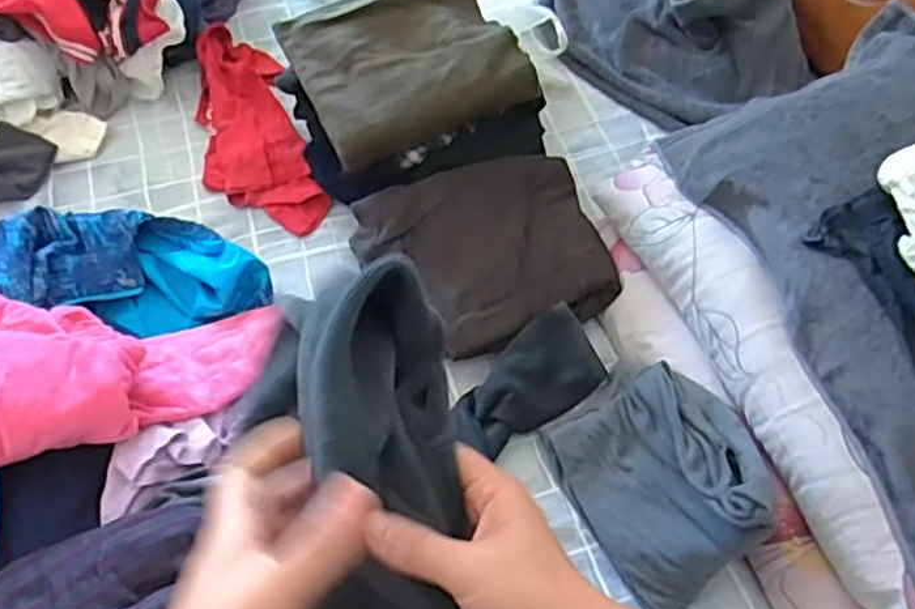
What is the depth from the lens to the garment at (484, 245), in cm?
107.4
